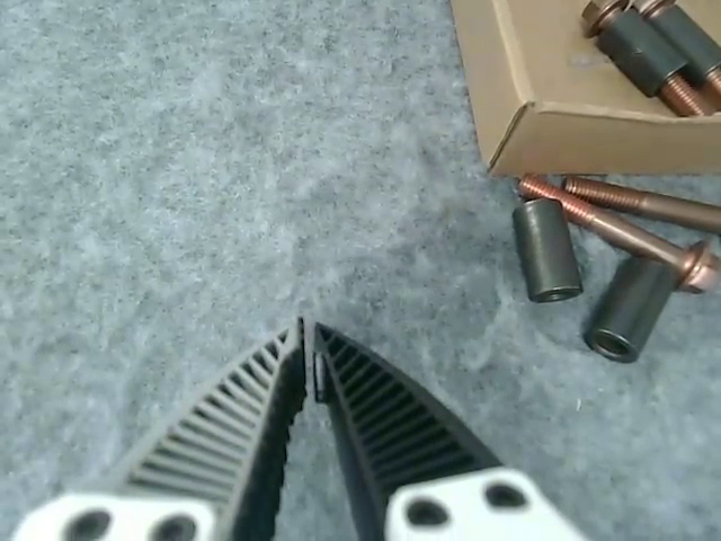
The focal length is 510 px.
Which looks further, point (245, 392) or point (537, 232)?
point (537, 232)

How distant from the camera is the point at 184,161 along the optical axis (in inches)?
6.86

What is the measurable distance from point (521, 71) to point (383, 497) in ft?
0.418

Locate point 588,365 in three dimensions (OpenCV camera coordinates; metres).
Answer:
(0.070, 0.028, 0.156)

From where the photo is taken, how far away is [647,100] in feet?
0.624

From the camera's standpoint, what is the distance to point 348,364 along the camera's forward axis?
0.114 m

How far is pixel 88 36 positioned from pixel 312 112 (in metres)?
0.088

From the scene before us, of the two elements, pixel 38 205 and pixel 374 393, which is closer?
pixel 374 393

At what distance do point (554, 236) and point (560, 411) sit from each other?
0.054 meters

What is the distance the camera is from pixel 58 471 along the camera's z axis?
0.141m

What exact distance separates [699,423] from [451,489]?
11.6 centimetres

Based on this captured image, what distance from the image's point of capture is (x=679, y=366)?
15.6 centimetres

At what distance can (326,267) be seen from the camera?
163mm

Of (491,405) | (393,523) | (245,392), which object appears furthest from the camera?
(491,405)

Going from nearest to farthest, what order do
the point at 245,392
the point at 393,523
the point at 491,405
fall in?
the point at 393,523 < the point at 245,392 < the point at 491,405

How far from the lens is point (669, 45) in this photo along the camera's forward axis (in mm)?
185

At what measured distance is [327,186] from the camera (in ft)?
0.566

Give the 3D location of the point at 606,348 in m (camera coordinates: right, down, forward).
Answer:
(0.075, 0.022, 0.154)

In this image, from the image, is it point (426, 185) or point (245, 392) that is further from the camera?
point (426, 185)

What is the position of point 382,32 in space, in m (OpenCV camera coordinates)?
(0.009, -0.094, 0.197)

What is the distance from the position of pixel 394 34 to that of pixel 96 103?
112 mm

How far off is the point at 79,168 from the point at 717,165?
0.218 m

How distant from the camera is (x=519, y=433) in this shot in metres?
0.148
